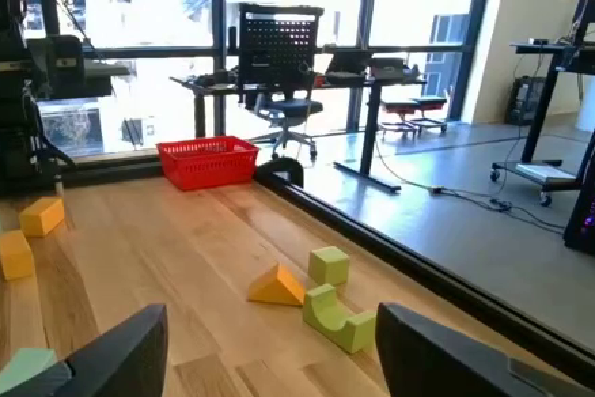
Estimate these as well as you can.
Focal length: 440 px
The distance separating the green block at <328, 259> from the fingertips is 0.350 m.
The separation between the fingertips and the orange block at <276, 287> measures 0.316 m.
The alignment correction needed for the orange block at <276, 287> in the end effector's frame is 0.029 m right and 0.130 m down.
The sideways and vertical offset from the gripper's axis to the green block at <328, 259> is 0.084 m right and 0.114 m down.
